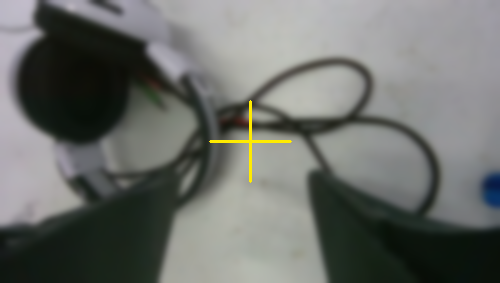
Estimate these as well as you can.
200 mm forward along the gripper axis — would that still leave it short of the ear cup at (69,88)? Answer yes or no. No.
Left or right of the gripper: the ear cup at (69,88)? left
